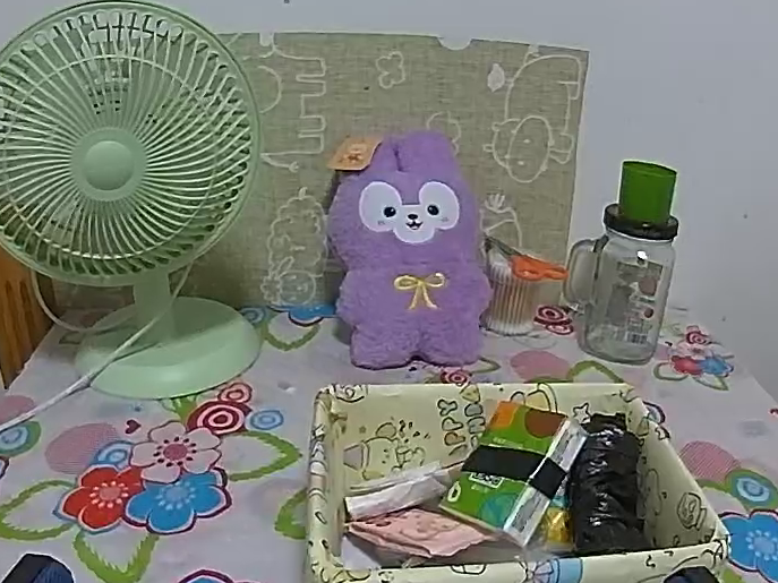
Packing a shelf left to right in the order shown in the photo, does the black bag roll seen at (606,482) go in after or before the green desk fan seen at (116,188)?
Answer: after
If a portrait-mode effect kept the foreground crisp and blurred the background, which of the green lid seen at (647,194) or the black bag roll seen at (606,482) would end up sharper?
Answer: the black bag roll
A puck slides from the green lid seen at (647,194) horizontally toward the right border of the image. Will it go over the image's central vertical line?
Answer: no
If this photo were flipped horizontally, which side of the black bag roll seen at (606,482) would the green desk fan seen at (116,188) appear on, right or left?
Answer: right
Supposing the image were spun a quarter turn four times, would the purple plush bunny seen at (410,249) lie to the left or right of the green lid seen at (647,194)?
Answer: left
